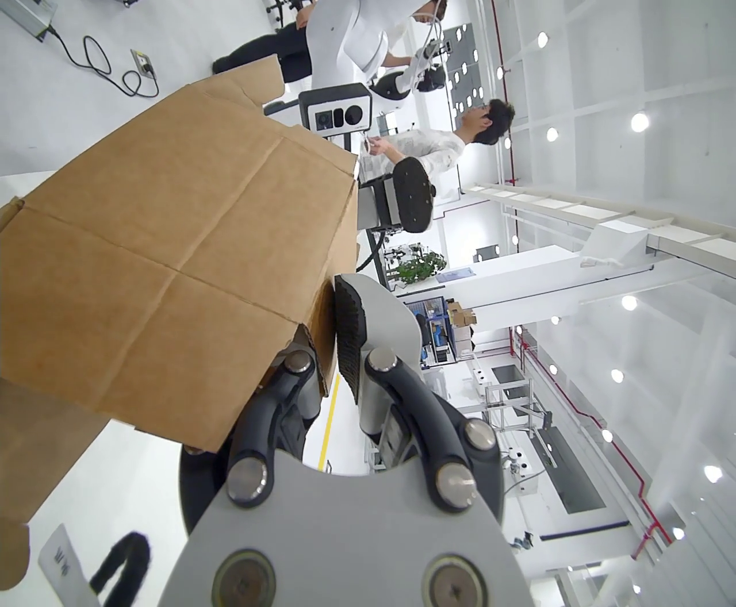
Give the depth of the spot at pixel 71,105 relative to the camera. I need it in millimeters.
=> Seen from the camera, the spot at pixel 71,105 lies at a depth of 842 mm.
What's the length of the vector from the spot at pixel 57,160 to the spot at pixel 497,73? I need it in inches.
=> The spot at pixel 57,160 and the spot at pixel 497,73 are 353.5 in apart.
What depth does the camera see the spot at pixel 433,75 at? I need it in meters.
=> Seen from the camera, the spot at pixel 433,75 lies at a depth of 1.961 m.
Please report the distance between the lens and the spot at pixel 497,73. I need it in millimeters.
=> The spot at pixel 497,73 is at a depth of 6475 mm.
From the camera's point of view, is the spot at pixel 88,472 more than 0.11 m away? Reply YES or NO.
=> YES.
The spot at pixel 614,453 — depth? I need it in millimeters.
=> The spot at pixel 614,453 has a depth from the camera of 5643 mm.
